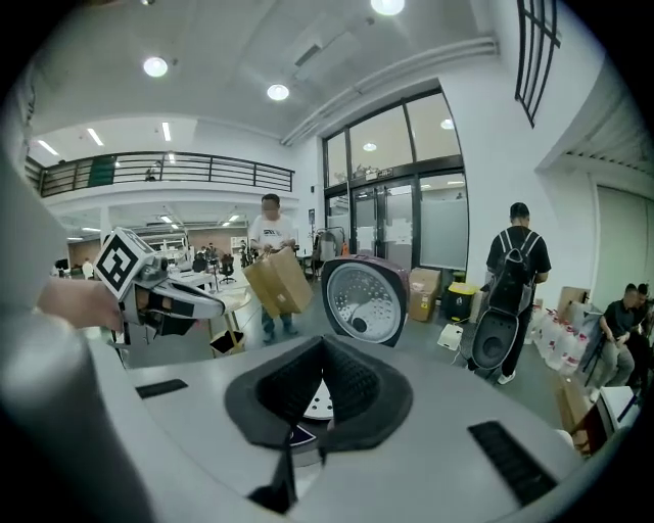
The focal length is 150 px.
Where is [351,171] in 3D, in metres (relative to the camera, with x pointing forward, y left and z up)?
(3.672, -0.708, 2.278)

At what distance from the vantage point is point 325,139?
410.1 cm

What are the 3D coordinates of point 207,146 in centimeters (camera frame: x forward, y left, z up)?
(281.8, 291.2, 282.3)

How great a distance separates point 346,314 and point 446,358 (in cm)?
177.1

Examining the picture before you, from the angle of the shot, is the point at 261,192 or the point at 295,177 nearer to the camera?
the point at 261,192

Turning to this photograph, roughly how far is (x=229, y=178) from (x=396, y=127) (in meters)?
4.260

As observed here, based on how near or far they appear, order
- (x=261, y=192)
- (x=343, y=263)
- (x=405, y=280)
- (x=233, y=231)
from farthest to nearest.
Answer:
(x=233, y=231)
(x=261, y=192)
(x=343, y=263)
(x=405, y=280)

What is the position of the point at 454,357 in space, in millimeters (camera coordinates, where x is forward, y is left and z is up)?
(1231, -1445, -1093)

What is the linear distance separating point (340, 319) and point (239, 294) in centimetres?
125.3

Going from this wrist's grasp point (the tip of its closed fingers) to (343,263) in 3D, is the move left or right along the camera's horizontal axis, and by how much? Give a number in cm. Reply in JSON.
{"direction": "right", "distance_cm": 6.0}

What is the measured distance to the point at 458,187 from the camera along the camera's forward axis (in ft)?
6.742

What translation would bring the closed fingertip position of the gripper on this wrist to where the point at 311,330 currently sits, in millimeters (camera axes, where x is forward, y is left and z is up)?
(2005, 175, -989)

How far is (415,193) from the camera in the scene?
8.670 feet

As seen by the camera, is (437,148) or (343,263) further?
(437,148)

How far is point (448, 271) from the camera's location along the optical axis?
2.402 meters

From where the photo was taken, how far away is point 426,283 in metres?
2.158

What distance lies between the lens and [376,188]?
3.223 meters

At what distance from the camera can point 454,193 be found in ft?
6.984

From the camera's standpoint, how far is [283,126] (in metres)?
3.687

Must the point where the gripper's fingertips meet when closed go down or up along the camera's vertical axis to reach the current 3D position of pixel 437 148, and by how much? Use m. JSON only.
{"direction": "up", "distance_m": 2.128}

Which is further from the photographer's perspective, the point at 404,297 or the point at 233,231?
the point at 233,231

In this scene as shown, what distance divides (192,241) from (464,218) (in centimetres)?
869.0

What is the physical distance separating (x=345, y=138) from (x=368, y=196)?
1892 millimetres

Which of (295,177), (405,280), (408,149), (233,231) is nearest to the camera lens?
(405,280)

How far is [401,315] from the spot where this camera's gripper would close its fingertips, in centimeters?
28.1

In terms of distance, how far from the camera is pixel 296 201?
4.931 meters

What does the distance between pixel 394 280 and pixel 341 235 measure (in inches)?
142.29
